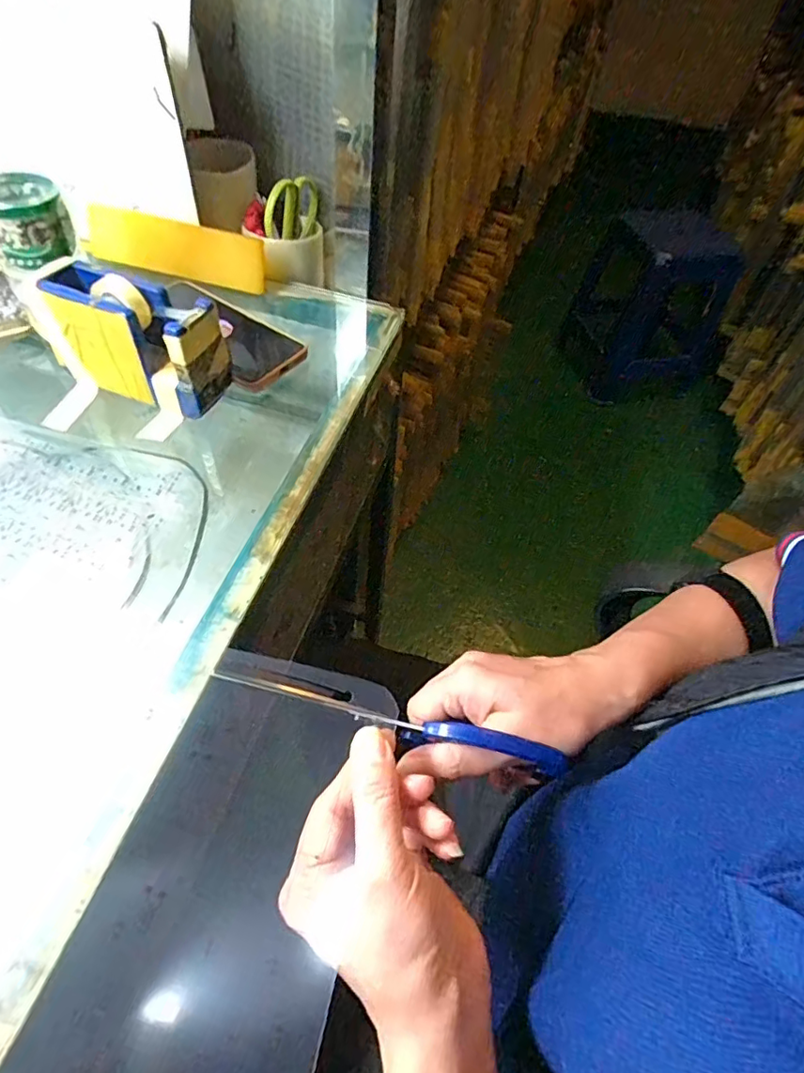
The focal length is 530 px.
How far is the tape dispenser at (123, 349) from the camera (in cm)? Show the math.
Opposite edges: (44, 301), (230, 359)
True size ≈ 15.3 cm
Size in pixels = √((230 − 44)² + (359 − 301)²) = 195 px
Distance from the camera = focal length × true size / size in pixels = 530 × 15.3 / 195 = 41.6 cm
